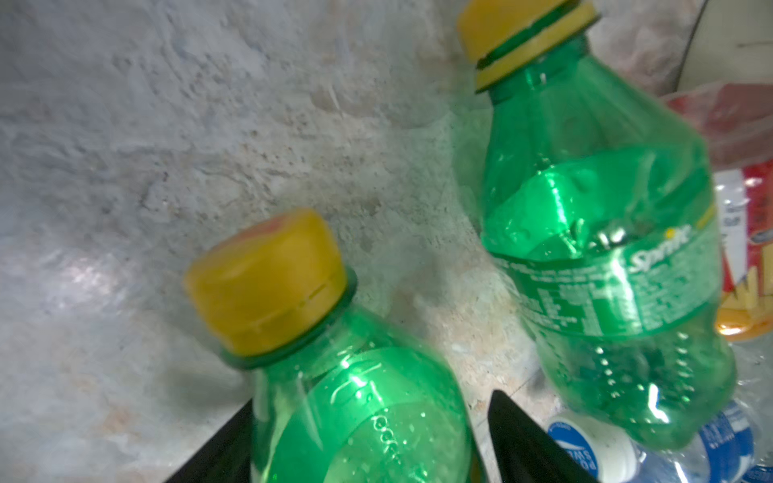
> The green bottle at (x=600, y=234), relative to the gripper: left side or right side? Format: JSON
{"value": "right"}
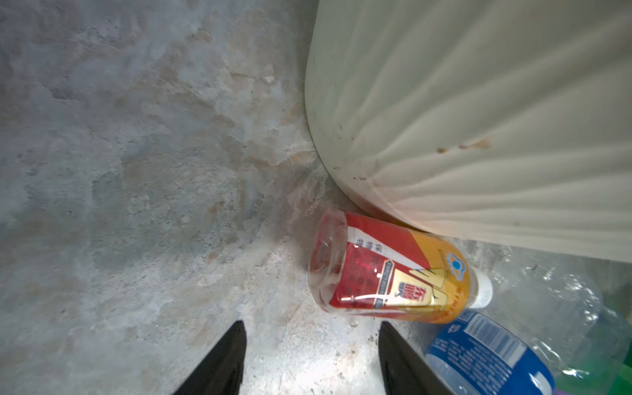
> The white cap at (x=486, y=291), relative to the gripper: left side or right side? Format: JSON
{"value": "right"}
